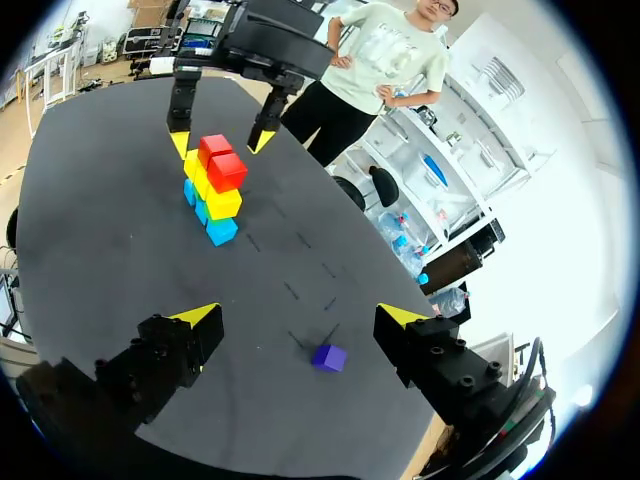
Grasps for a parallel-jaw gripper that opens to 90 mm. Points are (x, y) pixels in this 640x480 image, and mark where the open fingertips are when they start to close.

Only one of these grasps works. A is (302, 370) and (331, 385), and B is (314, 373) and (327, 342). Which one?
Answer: B

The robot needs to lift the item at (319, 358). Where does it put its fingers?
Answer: [[305, 345], [344, 369]]

